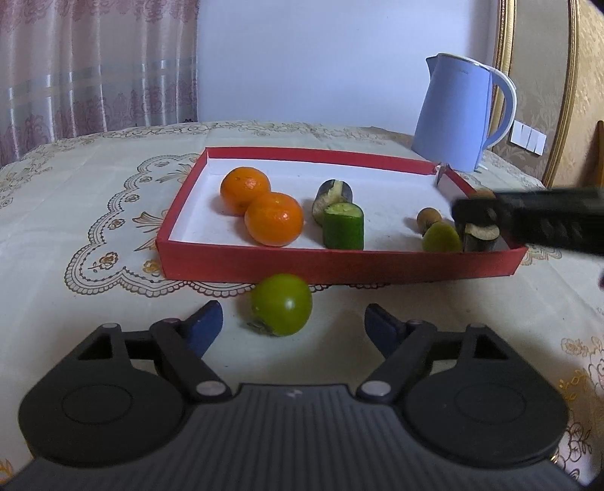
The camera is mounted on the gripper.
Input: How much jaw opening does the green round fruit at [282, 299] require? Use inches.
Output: 1.3 in.
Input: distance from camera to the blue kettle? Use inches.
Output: 17.9 in.
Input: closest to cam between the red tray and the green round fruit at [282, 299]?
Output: The green round fruit.
